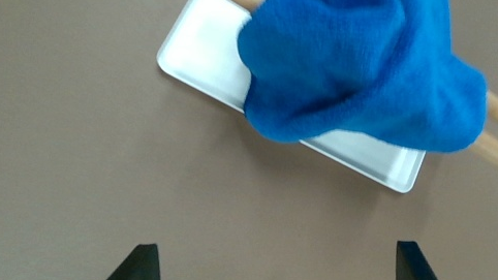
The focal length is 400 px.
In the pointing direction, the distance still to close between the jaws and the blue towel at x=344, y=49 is 4 cm.
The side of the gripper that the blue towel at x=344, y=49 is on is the right.
